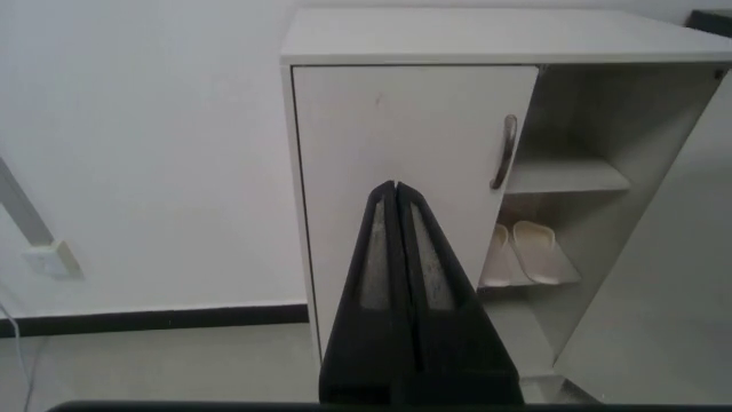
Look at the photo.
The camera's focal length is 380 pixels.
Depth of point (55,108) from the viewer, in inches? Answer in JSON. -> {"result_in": 22.1}
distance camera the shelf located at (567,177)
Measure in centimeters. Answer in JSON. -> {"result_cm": 53.1}
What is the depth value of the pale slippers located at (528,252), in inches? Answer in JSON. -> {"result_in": 25.8}
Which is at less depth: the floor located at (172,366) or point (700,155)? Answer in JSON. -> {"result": "point (700,155)"}
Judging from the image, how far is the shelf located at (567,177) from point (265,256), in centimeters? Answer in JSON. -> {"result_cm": 56.7}
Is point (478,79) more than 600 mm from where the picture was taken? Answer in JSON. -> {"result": false}
